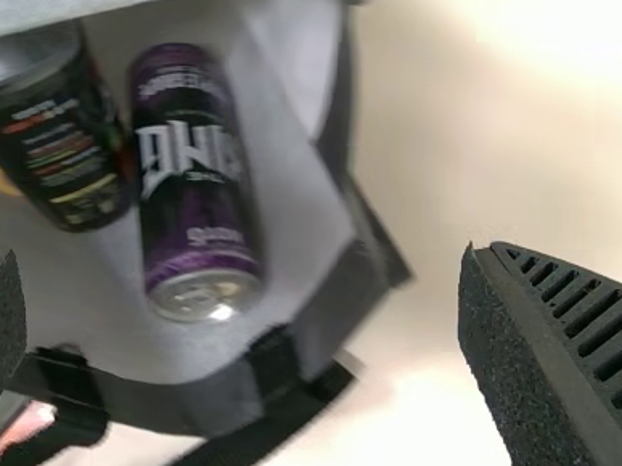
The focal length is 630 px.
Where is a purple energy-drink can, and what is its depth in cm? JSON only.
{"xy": [201, 270], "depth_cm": 28.1}
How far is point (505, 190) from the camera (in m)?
0.34
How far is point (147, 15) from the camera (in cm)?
37.4
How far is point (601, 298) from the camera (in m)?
0.09
